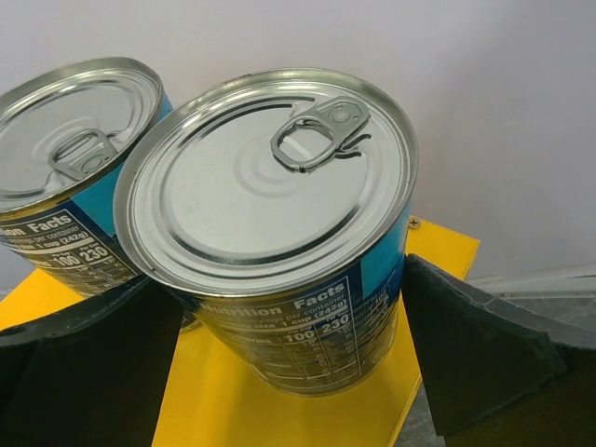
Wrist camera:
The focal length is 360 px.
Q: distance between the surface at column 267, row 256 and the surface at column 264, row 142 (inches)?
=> 1.6
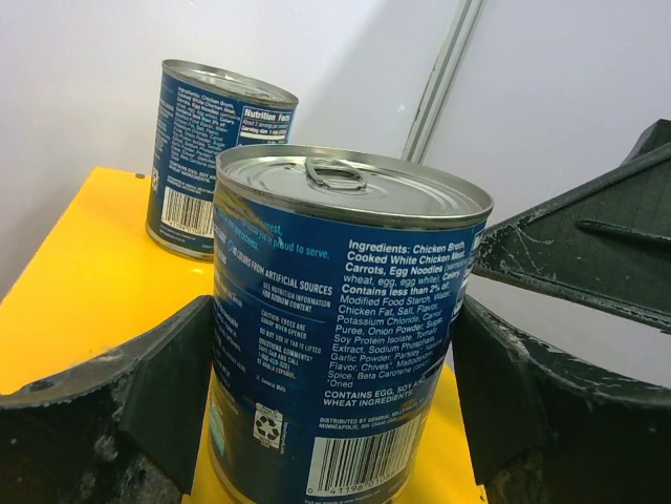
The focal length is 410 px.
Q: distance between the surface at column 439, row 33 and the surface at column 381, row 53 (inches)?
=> 5.5
